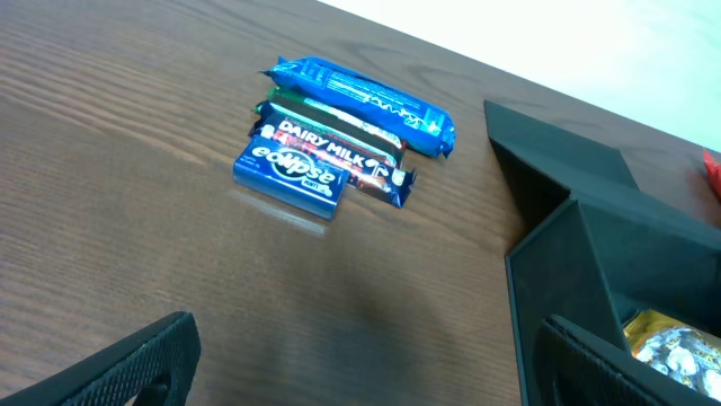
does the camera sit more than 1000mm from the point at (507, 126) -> no
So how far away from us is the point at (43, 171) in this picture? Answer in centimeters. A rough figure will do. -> It's about 23cm away.
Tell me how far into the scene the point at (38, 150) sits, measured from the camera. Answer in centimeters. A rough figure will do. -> 24cm or so.
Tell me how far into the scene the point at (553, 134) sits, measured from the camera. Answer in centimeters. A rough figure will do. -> 46cm or so.
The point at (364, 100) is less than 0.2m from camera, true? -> no
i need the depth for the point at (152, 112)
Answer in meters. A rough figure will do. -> Approximately 0.29m.
